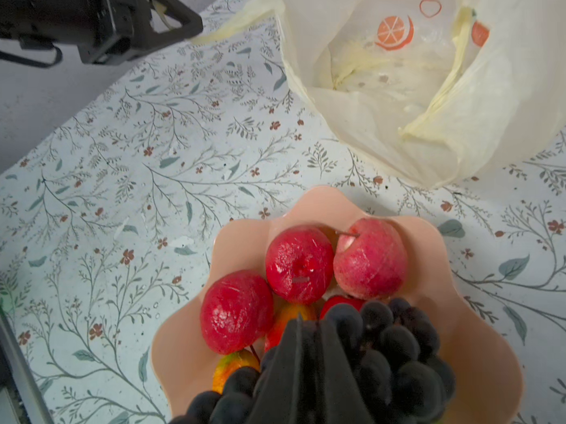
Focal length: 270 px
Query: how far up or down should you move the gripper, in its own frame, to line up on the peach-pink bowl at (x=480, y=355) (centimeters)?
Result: Down 9.3 centimeters.
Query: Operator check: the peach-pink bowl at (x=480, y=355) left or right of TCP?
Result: Right.
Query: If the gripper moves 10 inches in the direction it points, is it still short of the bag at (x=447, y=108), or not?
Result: No.
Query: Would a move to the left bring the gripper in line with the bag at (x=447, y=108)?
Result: No.
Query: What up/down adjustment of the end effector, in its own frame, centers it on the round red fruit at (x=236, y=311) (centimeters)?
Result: Down 9.0 centimeters.
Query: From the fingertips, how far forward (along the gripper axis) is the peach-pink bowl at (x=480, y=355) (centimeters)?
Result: 5.5 centimeters.
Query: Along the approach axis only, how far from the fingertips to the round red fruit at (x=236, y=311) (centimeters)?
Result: 8.4 centimeters.
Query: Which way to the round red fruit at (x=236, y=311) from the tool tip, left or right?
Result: Left.
